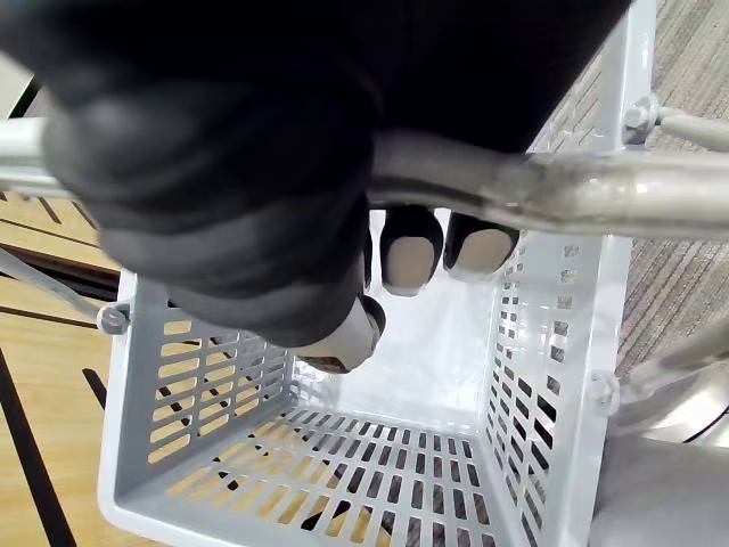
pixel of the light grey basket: column 376, row 467
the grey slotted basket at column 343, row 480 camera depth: 25.7 cm
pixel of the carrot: can't see any carrot
